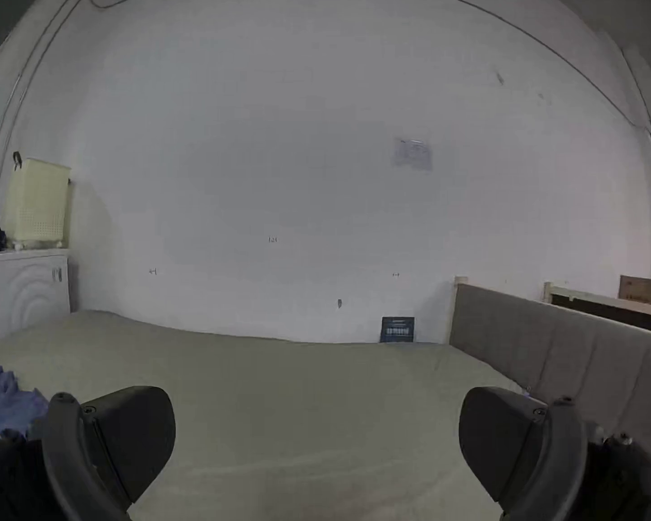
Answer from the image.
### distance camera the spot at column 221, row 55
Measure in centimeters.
109.5 centimeters

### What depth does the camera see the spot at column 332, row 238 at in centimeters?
119.6 centimeters

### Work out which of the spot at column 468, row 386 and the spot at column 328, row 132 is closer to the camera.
the spot at column 468, row 386

